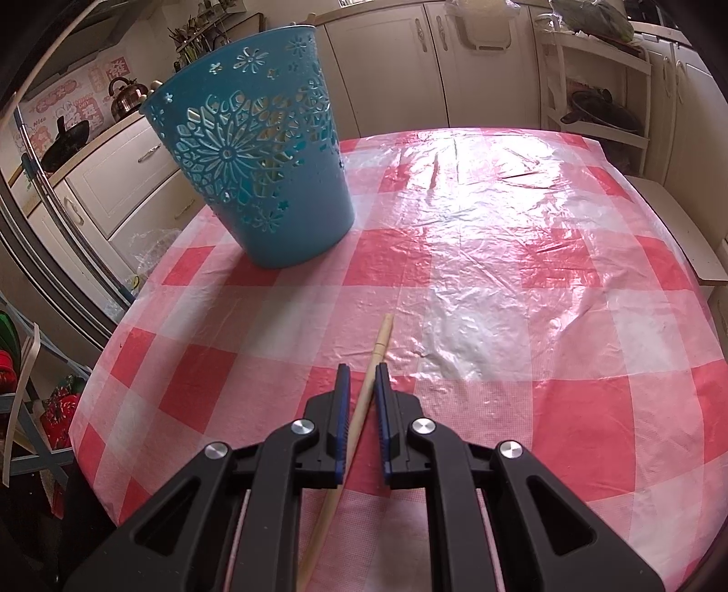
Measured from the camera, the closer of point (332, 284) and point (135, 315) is point (332, 284).
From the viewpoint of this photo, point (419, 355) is 0.134 metres away.
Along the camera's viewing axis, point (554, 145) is 0.231 metres out.
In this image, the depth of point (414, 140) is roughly 0.304 metres.
